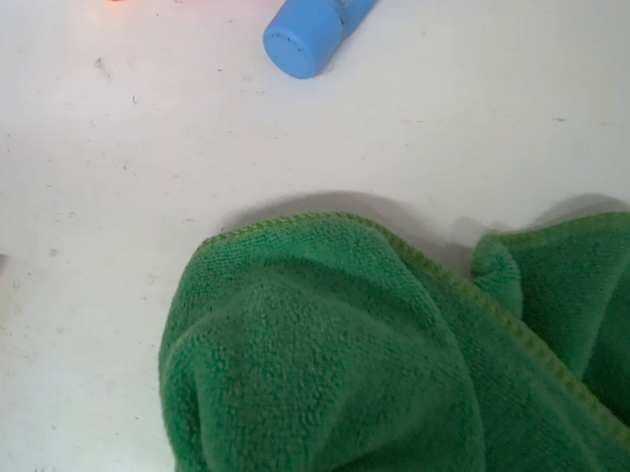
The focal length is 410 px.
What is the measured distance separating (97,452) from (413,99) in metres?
0.18

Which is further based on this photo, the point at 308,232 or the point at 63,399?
the point at 63,399

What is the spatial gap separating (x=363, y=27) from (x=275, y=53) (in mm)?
43

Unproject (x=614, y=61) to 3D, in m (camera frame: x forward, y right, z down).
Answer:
(0.178, 0.114, -0.065)

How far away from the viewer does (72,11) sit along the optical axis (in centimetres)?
19.1

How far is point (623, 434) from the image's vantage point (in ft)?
0.41

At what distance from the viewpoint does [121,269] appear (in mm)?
163

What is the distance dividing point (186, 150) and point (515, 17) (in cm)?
14.9

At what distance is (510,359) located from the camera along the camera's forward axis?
0.12m

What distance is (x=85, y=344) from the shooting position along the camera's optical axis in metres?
0.16

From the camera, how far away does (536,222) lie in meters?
0.17

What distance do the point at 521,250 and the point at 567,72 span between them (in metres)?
0.08

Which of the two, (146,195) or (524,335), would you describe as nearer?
(524,335)

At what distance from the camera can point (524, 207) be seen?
0.17 meters

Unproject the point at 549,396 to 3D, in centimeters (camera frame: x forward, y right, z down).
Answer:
(12.1, 5.7, 3.7)

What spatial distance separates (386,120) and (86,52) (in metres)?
0.15

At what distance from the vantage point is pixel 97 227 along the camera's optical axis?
0.17 meters

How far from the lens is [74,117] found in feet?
0.58

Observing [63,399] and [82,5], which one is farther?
[82,5]

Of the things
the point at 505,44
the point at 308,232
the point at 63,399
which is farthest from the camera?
the point at 505,44

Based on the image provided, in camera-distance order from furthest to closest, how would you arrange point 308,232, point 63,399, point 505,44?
point 505,44, point 63,399, point 308,232

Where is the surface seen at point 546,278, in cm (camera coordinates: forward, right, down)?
(14.3, 6.9, 1.1)

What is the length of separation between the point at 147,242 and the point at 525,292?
0.14 metres
